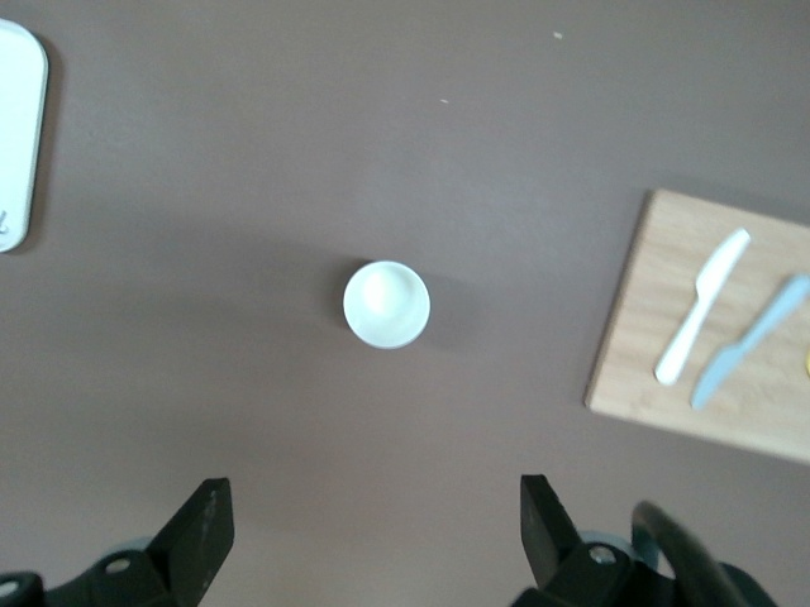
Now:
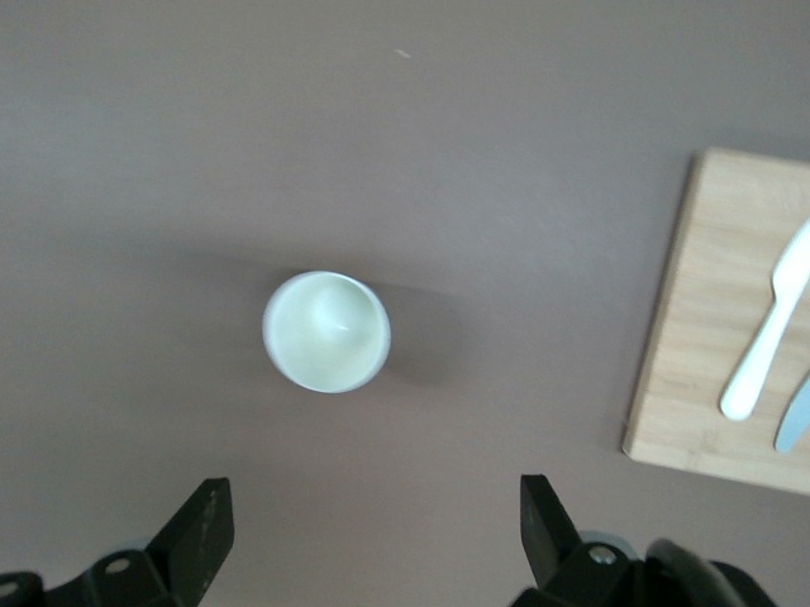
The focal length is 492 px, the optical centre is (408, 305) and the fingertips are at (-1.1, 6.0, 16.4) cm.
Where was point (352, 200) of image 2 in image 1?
[401, 208]
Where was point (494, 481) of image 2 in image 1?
[489, 423]
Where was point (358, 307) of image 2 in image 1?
[408, 289]
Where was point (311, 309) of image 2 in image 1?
[375, 288]
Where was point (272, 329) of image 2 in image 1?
[348, 301]
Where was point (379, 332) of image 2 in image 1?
[423, 307]
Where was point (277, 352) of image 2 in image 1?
[350, 317]
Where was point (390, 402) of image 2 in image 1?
[421, 360]
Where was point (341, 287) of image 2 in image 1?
[397, 273]
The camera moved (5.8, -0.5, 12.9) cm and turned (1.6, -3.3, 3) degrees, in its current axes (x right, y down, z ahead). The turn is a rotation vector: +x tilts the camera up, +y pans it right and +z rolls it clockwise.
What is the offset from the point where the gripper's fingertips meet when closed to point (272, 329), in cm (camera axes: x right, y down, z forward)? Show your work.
In image 1: (348, 301)
Lens distortion: small
With the camera's turn undone = (348, 301) rotated by (-1.6, 3.3, -3) degrees = (377, 317)
Shift in x = 377 − 272 = 105 px
Pixels from centre = 377 − 408 = -31 px
Depth = (focal length × move right − pixels from centre × move ahead) ÷ shift = (492 × 5.8 − (-31) × 12.9) ÷ 105 = (2853.6 − (-399.9)) ÷ 105 = 3253.5 ÷ 105 = 31.0 cm
Right of the camera = (x − centre x) × depth ÷ focal length = (272 − 408) × 31.0 ÷ 492 = -8.6 cm
Down from the camera = (y − centre y) × depth ÷ focal length = (329 − 305) × 31.0 ÷ 492 = 1.5 cm
From the fingertips = (right, down, depth) − fingertips = (-8.6, 1.5, 31.0) − (-1.1, 6.0, 16.4) = (-7.5, -4.5, 14.6) cm
Is that point where the fingertips would close? no
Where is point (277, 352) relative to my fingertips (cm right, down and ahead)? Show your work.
In image 1: (350, 317)
Lens distortion: small
With the camera's turn undone = (350, 317) rotated by (-1.6, 3.3, -3) degrees = (380, 333)
Shift in x = 380 − 277 = 103 px
Pixels from centre = 380 − 408 = -28 px
Depth = (focal length × move right − pixels from centre × move ahead) ÷ shift = (492 × 5.8 − (-28) × 12.9) ÷ 103 = (2853.6 − (-361.2)) ÷ 103 = 3214.8 ÷ 103 = 31.2 cm
Right of the camera = (x − centre x) × depth ÷ focal length = (277 − 408) × 31.2 ÷ 492 = -8.3 cm
Down from the camera = (y − centre y) × depth ÷ focal length = (352 − 305) × 31.2 ÷ 492 = 3.0 cm
From the fingertips = (right, down, depth) − fingertips = (-8.3, 3.0, 31.2) − (-1.1, 6.0, 16.4) = (-7.2, -3.0, 14.8) cm
Is that point where the fingertips would close? no
